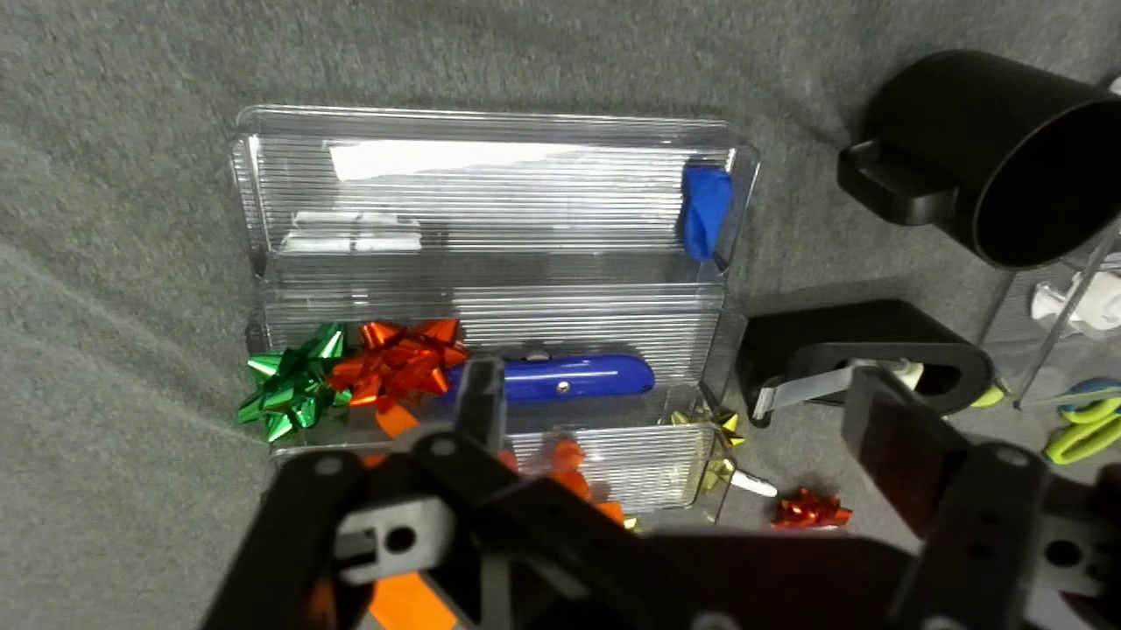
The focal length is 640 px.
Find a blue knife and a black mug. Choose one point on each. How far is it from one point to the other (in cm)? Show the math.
Blue knife: pixel (579, 377), depth ~ 36.0 cm
Black mug: pixel (954, 141), depth ~ 30.0 cm
Gap in the image plane ~ 20.8 cm
Depth gap = 36.0 - 30.0 = 6.0 cm
Total distance = sqrt(gap in the image plane**2 + depth gap**2) = sqrt(20.8**2 + 6.0**2) = 21.6 cm
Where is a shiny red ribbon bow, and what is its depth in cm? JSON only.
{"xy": [398, 360], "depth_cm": 31.2}
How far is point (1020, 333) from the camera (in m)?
0.491
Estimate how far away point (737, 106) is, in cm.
34.6
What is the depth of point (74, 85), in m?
0.284
